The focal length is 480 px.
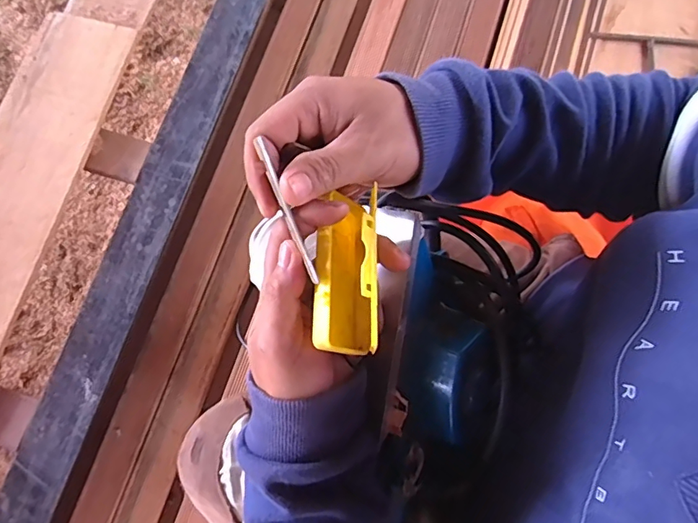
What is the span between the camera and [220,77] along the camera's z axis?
3.205 ft

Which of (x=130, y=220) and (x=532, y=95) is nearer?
(x=532, y=95)

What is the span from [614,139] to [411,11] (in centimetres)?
87.8

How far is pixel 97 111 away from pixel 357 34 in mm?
561

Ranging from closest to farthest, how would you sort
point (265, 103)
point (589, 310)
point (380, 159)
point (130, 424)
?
point (380, 159) → point (589, 310) → point (130, 424) → point (265, 103)

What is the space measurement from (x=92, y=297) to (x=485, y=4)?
1.002 meters

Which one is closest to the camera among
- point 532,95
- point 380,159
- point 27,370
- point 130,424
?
point 380,159

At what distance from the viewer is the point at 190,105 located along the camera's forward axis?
96.7 centimetres

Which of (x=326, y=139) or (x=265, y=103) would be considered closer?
(x=326, y=139)

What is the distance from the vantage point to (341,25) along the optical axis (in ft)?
3.509

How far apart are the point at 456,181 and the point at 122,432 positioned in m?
0.817

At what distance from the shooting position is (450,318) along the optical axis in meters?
0.341

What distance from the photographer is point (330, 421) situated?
11.23 inches

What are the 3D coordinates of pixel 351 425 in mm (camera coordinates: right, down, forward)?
(1, 103, 302)

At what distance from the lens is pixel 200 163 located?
0.934 meters

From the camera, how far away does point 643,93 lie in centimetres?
33.8

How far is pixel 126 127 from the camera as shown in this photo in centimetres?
192.5

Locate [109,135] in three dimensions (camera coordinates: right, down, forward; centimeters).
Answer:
(-46.9, -24.7, 94.3)

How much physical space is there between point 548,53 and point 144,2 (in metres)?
0.813

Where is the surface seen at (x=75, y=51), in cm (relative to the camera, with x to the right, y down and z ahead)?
(-53.5, -41.1, 94.5)

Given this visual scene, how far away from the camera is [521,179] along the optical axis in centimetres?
35.0

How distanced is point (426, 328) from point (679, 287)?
150mm

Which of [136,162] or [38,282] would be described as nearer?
[136,162]
